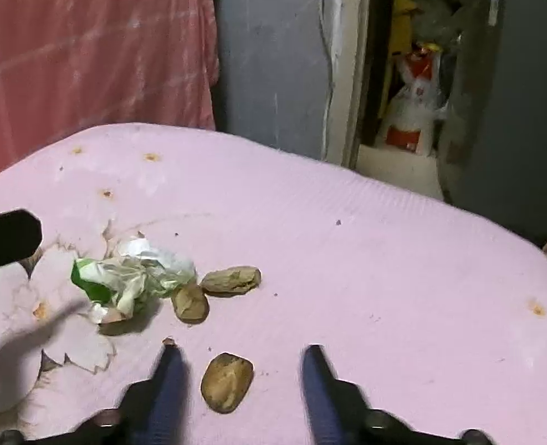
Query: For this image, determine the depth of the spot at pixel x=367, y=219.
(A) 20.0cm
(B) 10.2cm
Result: A
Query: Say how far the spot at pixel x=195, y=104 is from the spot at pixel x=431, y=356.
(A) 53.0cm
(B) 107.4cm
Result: A
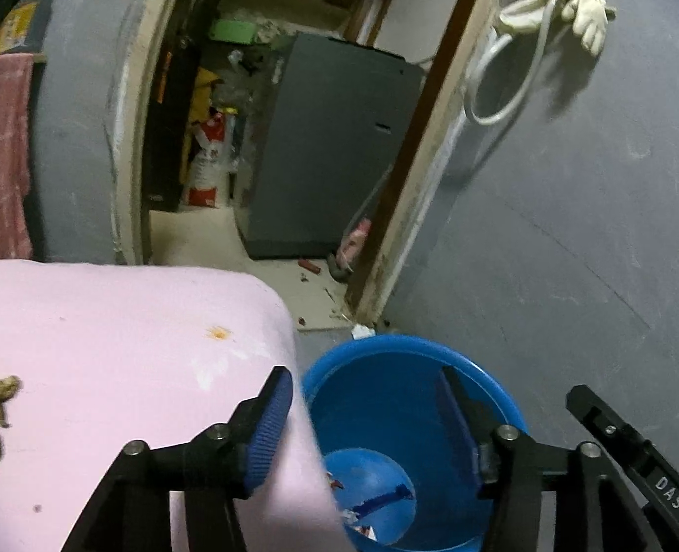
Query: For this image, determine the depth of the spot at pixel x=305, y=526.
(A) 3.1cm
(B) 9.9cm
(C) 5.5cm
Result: B
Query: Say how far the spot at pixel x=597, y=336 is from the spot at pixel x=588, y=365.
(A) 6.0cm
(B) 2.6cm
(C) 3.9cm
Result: A
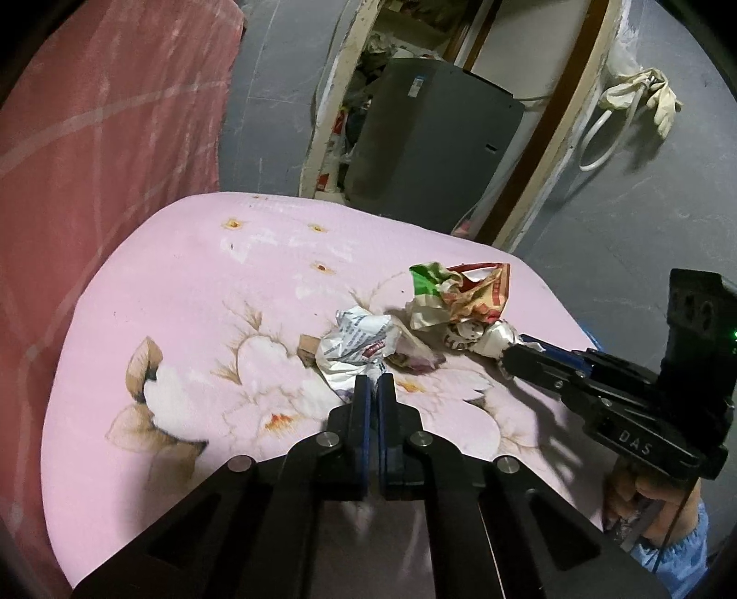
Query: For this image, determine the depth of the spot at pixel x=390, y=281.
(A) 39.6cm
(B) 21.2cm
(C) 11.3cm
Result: B
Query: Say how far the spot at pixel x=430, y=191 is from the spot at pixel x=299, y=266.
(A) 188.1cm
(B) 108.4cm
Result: B
